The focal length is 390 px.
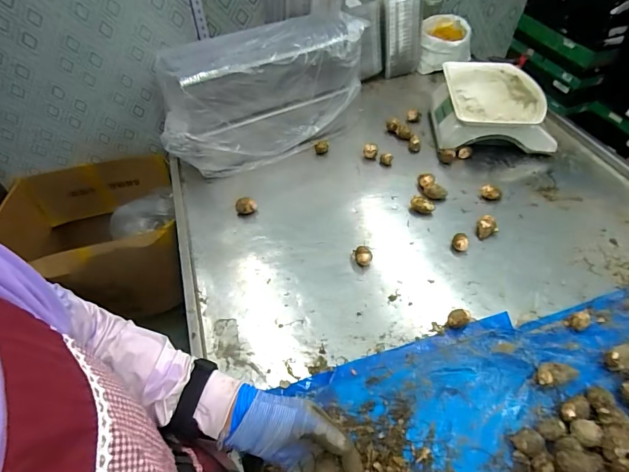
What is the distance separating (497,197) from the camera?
905 millimetres

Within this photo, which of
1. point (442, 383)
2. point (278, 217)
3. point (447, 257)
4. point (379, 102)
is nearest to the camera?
point (442, 383)

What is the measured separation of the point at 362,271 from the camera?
0.798 meters

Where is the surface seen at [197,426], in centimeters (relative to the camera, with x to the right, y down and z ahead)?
(-13.0, 21.1, 42.2)

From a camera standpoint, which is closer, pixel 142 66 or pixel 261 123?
pixel 261 123

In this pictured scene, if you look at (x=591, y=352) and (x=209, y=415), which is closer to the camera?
(x=209, y=415)

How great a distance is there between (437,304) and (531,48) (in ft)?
4.178

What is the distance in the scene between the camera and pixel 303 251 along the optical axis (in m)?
0.832

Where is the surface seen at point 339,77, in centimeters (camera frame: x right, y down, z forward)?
(6.1, -39.3, 96.5)

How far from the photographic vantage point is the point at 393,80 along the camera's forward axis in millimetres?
1273

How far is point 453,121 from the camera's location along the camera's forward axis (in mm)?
984

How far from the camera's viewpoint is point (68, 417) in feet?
0.734

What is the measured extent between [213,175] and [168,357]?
62.1cm

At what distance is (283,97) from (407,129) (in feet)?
1.149

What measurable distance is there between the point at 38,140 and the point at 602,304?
5.515ft

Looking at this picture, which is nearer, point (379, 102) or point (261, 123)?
point (261, 123)

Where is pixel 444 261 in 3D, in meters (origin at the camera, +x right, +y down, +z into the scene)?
(0.271, 0.054, 0.809)

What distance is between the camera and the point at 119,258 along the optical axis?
123.6 cm

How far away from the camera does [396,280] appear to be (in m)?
0.779

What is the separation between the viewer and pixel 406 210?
90.5cm

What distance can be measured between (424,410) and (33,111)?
57.66 inches

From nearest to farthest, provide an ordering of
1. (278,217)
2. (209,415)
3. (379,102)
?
(209,415), (278,217), (379,102)

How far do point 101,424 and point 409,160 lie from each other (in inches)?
36.91
